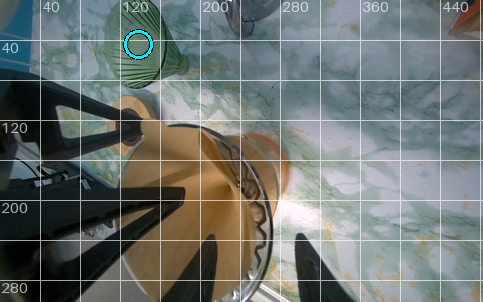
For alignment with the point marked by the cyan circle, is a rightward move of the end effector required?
no

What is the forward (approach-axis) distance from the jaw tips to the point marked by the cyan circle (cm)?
about 20.2 cm

